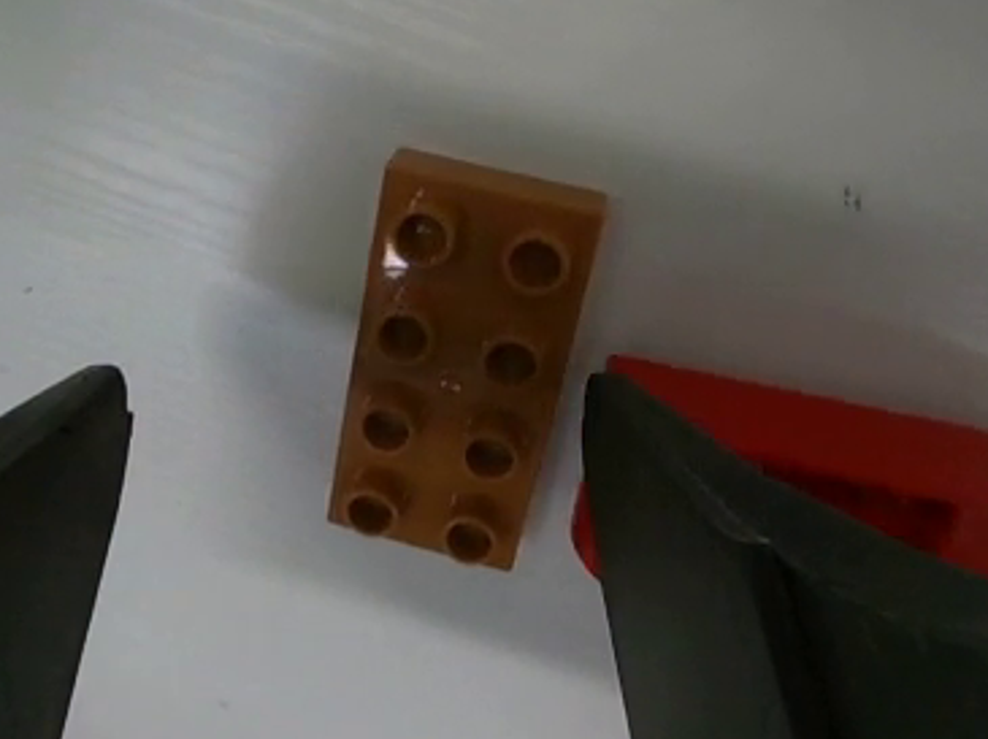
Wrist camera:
Operator: Suppose the image is mirrored so that its top and bottom trade places. Is the red lego at (959, 494) then on the left or right side?
A. left
B. right
Robot: B
Operator: Suppose the orange studded plastic brick at (485, 253) and the red lego at (959, 494) swapped spots. In the image, which side of the red lego at (959, 494) would the orange studded plastic brick at (485, 253) then be on: left or right?
A. right
B. left
Robot: A
